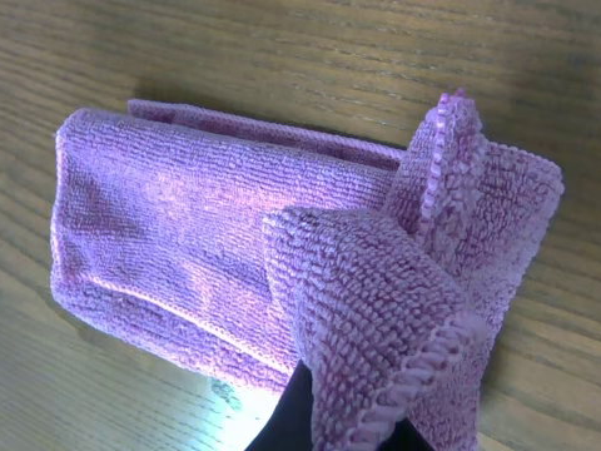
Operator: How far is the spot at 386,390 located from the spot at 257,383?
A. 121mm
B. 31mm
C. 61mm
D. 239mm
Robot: A
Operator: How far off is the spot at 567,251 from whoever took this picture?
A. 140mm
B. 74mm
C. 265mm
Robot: A
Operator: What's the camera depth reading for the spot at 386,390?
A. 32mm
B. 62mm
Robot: B
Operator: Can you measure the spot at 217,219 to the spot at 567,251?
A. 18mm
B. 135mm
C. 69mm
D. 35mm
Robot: B
